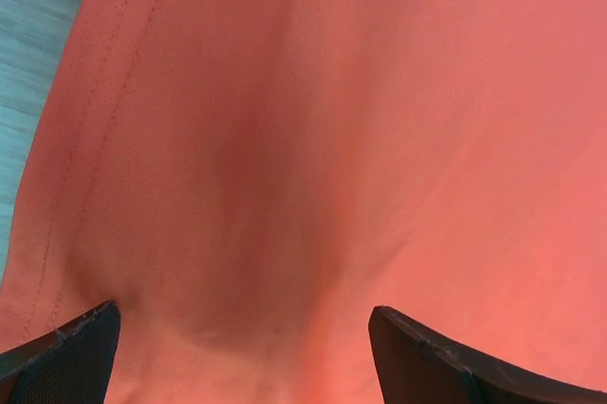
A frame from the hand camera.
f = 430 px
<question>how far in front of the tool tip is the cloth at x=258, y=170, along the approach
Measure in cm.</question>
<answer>3.4 centimetres.</answer>
